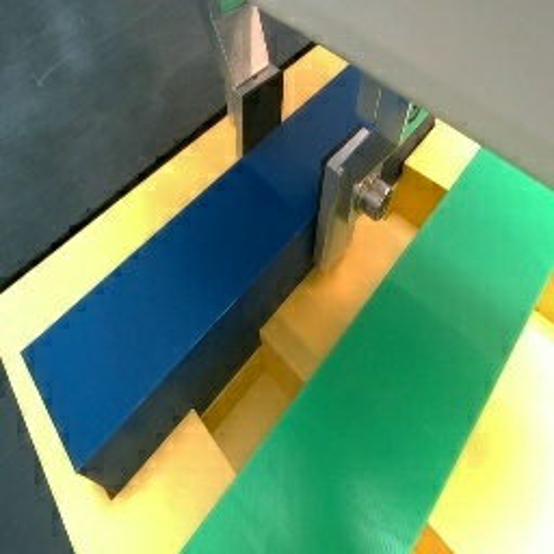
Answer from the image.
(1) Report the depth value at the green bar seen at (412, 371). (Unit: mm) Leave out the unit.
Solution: 92
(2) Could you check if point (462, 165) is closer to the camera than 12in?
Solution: yes
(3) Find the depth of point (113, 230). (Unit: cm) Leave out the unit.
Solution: 16.6
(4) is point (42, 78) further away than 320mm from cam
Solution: no
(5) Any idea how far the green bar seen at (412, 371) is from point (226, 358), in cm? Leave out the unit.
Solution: 6.1
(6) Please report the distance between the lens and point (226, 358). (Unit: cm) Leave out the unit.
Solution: 12.0
